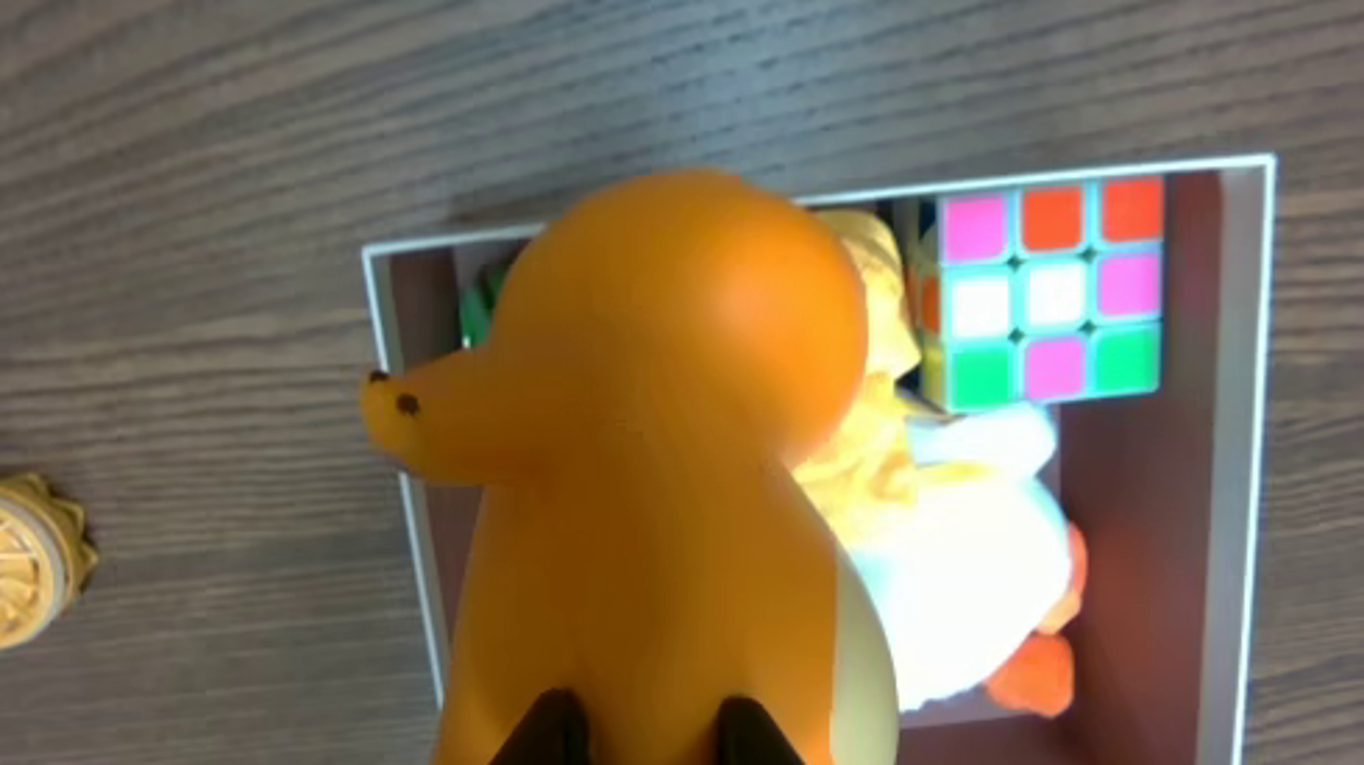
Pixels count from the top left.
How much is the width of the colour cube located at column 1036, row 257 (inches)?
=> 2.3
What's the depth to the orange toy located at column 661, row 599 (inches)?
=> 3.4
